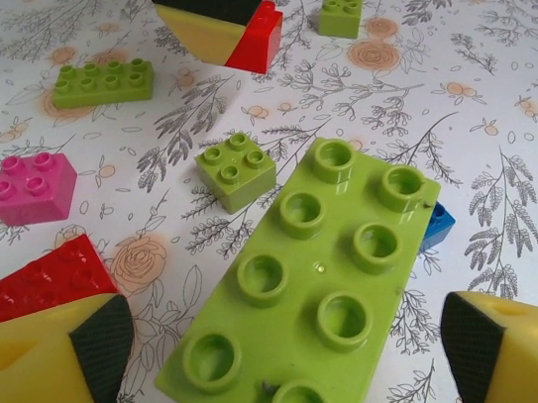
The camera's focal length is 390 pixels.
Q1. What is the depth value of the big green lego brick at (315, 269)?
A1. Roughly 10.1 cm from the viewpoint.

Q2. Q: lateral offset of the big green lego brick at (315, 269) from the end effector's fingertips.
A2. 0.8 cm right to line up with the big green lego brick at (315, 269).

